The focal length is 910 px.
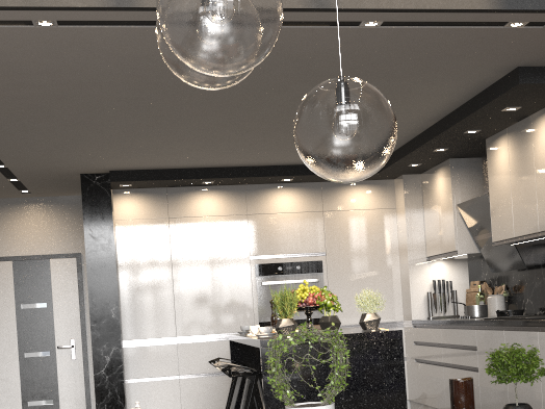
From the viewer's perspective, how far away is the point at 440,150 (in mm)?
7428

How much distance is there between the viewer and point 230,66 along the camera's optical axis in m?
1.76

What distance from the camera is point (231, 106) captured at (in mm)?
5983

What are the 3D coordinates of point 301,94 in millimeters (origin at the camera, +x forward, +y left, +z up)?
(5739, -182, 673)

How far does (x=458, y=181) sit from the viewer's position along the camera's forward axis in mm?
7896

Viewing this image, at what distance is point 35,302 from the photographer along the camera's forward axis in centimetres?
945

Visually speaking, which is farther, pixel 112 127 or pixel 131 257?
pixel 131 257

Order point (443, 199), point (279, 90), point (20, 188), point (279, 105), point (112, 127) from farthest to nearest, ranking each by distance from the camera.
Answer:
1. point (20, 188)
2. point (443, 199)
3. point (112, 127)
4. point (279, 105)
5. point (279, 90)

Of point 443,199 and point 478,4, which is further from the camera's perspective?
point 443,199

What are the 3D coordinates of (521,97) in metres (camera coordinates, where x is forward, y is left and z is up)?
(5.66, -1.55, 0.66)

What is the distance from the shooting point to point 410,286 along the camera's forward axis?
8.61 meters

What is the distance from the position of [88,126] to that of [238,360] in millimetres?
2435

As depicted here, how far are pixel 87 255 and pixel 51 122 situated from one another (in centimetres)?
227

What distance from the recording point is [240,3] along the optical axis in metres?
1.69

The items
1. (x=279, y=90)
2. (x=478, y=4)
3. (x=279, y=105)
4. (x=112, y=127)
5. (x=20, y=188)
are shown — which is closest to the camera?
(x=478, y=4)

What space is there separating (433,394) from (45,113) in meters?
4.17

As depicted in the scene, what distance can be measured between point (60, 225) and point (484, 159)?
446 cm

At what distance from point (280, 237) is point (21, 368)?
9.84 ft

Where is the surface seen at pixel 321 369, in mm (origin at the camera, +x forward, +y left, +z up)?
(5540, -302, -1018)

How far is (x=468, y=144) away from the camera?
7.24m

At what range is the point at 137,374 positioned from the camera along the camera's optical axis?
8.47 m

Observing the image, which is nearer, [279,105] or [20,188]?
[279,105]

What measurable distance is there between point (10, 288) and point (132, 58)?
17.3 ft
